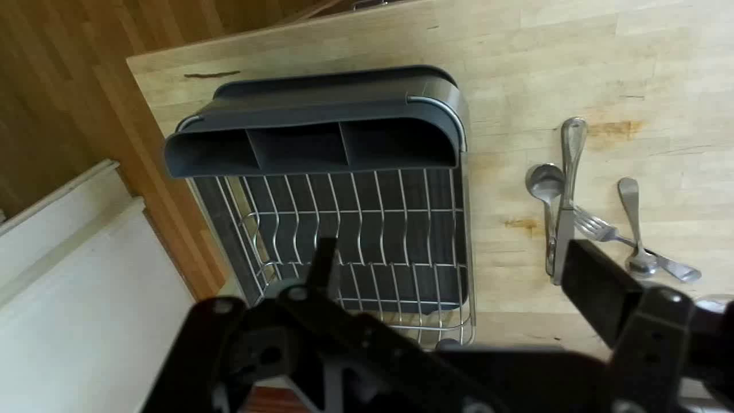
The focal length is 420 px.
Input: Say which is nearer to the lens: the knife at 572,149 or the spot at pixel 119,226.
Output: The knife at 572,149.
